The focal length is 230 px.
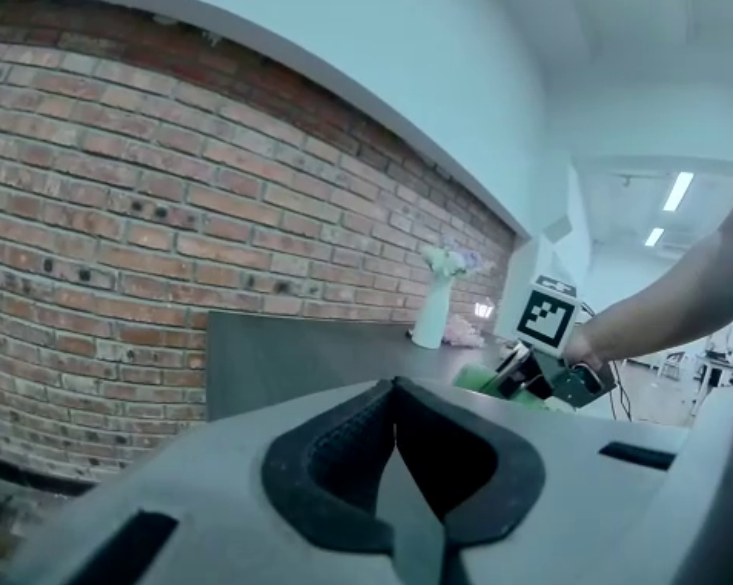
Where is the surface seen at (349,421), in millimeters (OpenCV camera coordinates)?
(-6, 46, 79)

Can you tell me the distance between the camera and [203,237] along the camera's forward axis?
49.2cm

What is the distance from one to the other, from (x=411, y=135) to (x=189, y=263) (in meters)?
0.75

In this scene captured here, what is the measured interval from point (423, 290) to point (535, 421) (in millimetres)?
947

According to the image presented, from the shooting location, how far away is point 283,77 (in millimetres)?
466

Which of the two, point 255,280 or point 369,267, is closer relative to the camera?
point 255,280

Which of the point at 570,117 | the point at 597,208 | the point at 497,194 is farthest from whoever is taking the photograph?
the point at 597,208

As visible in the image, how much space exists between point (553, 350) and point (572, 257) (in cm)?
344.3

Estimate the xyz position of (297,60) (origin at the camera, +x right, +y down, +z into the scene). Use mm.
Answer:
(-187, -570, 405)

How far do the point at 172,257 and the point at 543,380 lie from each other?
733mm

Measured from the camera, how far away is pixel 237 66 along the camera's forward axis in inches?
15.56

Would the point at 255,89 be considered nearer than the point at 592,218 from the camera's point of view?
Yes

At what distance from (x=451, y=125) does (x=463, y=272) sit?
0.55 metres

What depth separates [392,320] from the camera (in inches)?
36.17

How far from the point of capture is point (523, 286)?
4.648 ft

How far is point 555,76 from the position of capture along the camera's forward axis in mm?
1110

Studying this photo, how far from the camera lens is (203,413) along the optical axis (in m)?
0.58

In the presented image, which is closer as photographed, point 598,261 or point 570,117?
point 570,117

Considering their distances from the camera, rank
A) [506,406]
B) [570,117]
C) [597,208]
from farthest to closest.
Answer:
[597,208] → [570,117] → [506,406]

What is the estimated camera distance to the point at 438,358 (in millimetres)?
624

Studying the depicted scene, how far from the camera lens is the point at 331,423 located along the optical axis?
0.07 metres

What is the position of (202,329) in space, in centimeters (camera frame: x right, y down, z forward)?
(-42.2, 10.3, 53.9)

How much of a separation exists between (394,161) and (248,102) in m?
0.51
